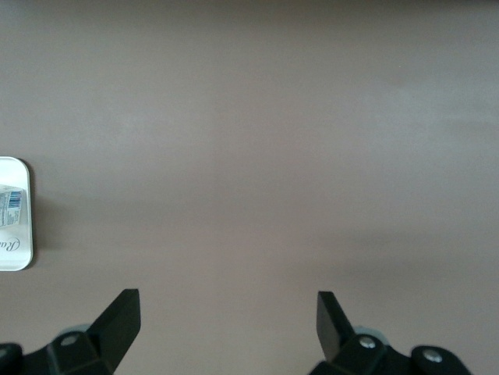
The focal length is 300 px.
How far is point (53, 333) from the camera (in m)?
0.601
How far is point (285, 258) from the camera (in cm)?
59.5
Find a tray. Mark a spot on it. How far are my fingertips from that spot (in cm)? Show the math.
Where the fingertips would meet: pixel (231, 298), depth ≈ 16.4 cm
Tray: pixel (15, 262), depth ≈ 58.0 cm
Ahead = object depth - fingertip depth = 58.0 - 16.4 = 41.6 cm
Right of the fingertips ≈ -44.6 cm
Down from the fingertips ≈ 8.4 cm
Straight-line distance = sqrt(ahead^2 + right^2 + down^2) = sqrt(41.6^2 + (-44.6)^2 + 8.4^2) = 61.6 cm
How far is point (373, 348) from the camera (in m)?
0.101
